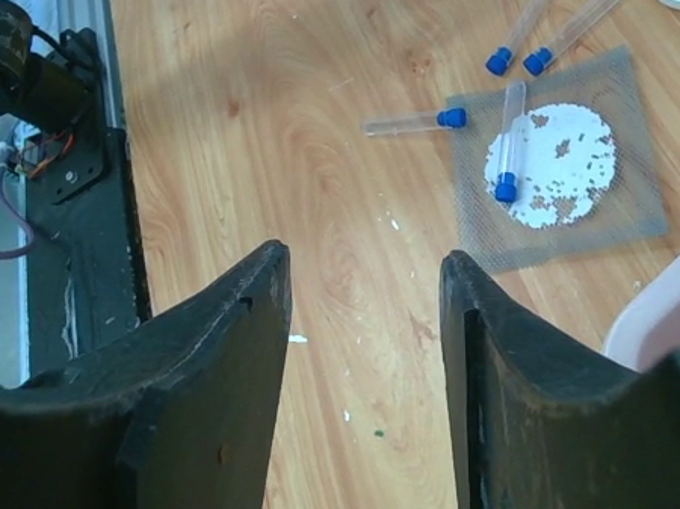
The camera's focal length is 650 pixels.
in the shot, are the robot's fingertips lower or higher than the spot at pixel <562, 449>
Higher
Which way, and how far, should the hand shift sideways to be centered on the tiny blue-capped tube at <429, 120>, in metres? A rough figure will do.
Right by 0.03 metres
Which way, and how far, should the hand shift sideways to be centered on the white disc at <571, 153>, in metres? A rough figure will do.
Right by 0.12 metres
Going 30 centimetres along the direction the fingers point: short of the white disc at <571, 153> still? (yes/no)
No
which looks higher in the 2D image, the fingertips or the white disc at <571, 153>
The white disc at <571, 153>
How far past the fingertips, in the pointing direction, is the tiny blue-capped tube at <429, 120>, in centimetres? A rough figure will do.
24 centimetres
